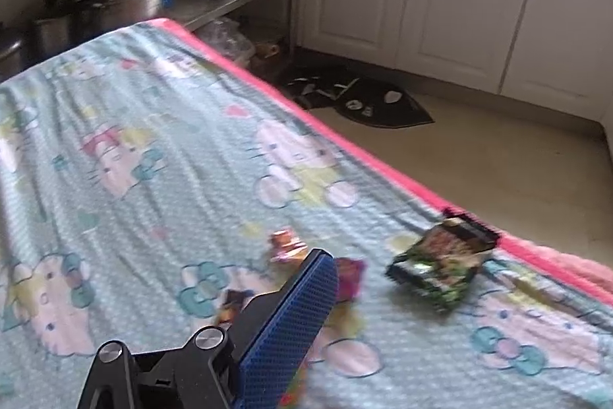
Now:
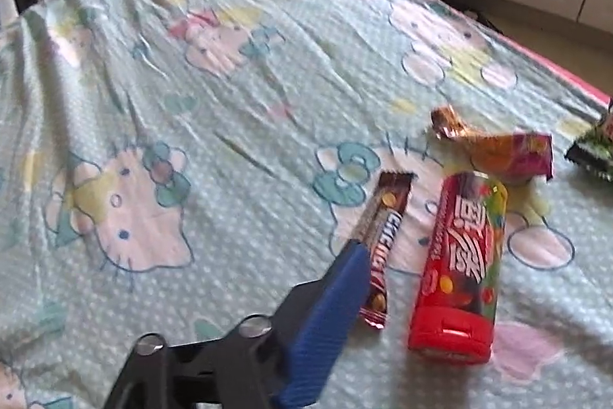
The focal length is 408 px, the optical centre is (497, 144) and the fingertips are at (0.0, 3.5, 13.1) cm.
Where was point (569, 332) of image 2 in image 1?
out of view
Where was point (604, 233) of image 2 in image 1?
[416, 345]
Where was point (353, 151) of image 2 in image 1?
[209, 270]
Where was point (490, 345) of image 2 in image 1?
out of view
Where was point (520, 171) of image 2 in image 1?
[338, 291]
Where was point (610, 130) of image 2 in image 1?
[432, 246]
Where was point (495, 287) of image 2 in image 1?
[300, 392]
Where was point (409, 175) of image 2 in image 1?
[245, 294]
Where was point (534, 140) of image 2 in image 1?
[343, 266]
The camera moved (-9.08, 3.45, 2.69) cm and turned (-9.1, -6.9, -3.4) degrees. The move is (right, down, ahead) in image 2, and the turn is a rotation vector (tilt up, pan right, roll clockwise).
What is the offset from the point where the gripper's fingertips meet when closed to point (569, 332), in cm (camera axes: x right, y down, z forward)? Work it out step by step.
In image 1: out of view, so can't triangulate
Depth ~ 17.8 cm
Right of the camera ~ 3.4 cm
Down from the camera ~ 9.0 cm
Offset = (right, down, depth) - fingertips = (3.4, 9.0, 17.8) - (0.0, 3.5, 13.1) = (3.4, 5.5, 4.7) cm
Between the fingers? no
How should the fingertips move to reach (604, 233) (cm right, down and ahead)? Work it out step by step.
In image 1: (416, 345)
Lens distortion: too large to triangulate
Depth ~ 22.8 cm
Right of the camera ~ 6.2 cm
Down from the camera ~ 5.2 cm
Offset = (right, down, depth) - fingertips = (6.2, 5.2, 22.8) - (0.0, 3.5, 13.1) = (6.2, 1.7, 9.7) cm
Between the fingers? no
